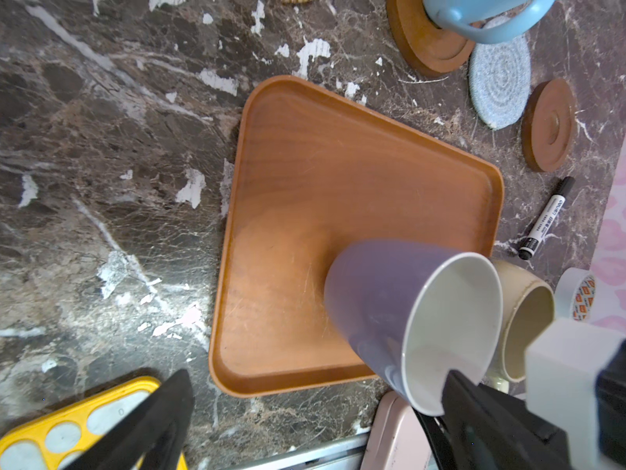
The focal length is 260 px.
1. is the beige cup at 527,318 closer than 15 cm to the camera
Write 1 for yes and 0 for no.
0
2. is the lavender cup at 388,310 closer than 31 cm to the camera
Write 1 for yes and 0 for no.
1
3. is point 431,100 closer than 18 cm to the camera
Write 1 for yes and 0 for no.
0
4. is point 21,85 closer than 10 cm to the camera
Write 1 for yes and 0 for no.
0
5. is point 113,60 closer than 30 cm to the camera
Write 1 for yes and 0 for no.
1
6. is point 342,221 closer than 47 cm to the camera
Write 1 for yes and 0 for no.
1
